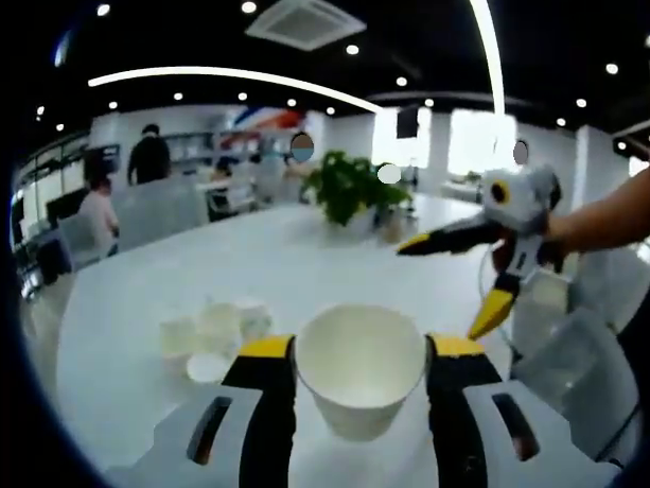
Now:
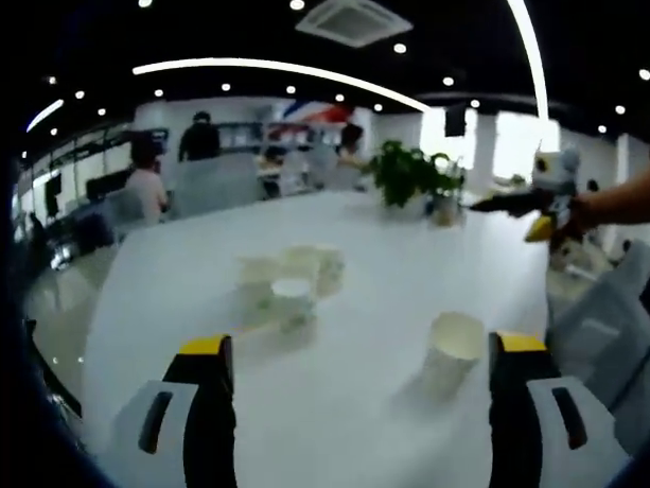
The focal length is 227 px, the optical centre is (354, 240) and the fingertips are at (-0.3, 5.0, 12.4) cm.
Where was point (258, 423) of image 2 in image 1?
out of view
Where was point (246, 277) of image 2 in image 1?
[165, 347]
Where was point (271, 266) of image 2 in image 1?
[189, 331]
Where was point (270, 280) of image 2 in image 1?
[187, 352]
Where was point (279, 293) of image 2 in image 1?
[192, 374]
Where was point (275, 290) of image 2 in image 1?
[188, 369]
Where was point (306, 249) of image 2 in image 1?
[226, 307]
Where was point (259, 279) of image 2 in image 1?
[176, 351]
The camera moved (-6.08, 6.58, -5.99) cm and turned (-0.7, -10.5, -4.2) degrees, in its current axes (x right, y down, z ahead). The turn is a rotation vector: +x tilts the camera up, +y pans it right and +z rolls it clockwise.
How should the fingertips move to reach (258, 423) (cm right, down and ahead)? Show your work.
Same point in image 1: out of view, so can't triangulate
Depth ≈ 16.1 cm
Right of the camera ≈ -10.0 cm
Down from the camera ≈ 19.1 cm
From the fingertips = (right, down, depth) − fingertips = (-10.0, 19.1, 16.1) − (-0.3, 5.0, 12.4) = (-9.7, 14.1, 3.7) cm
Between the fingers? no
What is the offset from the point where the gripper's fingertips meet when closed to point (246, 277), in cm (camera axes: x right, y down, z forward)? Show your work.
Same point in image 1: (165, 347)
Lens distortion: too large to triangulate
Depth ≈ 29.2 cm
Right of the camera ≈ -15.3 cm
Down from the camera ≈ 5.2 cm
From the fingertips = (right, down, depth) − fingertips = (-15.3, 5.2, 29.2) − (-0.3, 5.0, 12.4) = (-15.0, 0.2, 16.8) cm
Between the fingers? no
